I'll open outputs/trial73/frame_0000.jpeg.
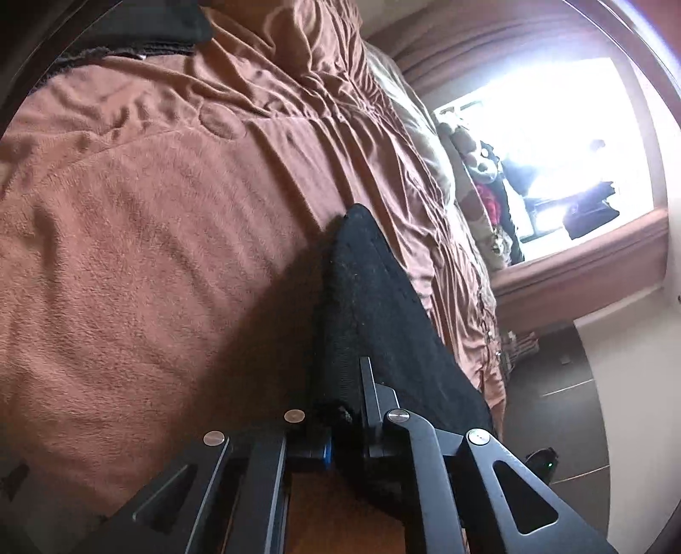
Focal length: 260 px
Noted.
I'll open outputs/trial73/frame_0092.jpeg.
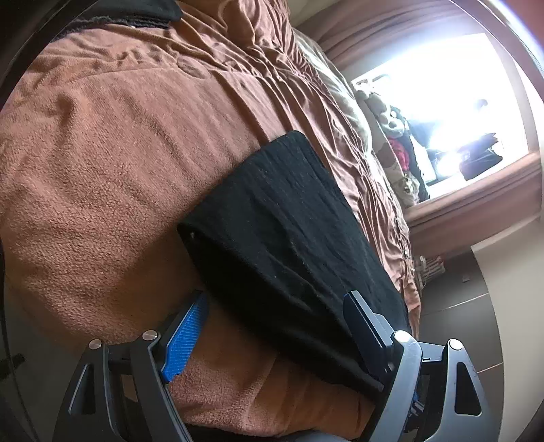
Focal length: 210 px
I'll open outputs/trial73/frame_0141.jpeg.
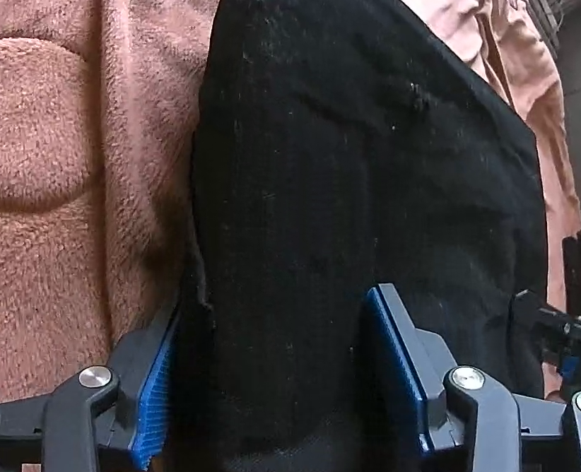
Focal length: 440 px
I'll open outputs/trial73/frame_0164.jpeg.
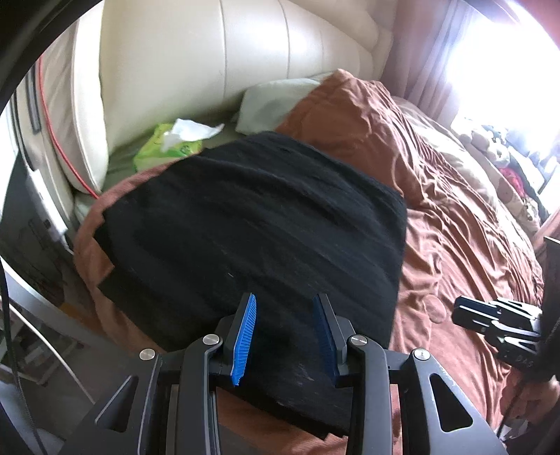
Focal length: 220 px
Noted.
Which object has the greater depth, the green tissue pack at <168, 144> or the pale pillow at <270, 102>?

pale pillow

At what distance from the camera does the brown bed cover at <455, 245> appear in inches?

16

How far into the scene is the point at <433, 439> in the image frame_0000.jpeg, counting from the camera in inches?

3

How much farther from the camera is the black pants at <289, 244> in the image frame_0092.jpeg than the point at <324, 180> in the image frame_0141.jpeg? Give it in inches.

2

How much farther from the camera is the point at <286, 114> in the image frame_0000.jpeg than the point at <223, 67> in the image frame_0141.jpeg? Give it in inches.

7

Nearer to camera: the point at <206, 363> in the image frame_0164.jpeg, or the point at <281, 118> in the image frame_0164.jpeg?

point at <206, 363> in the image frame_0164.jpeg

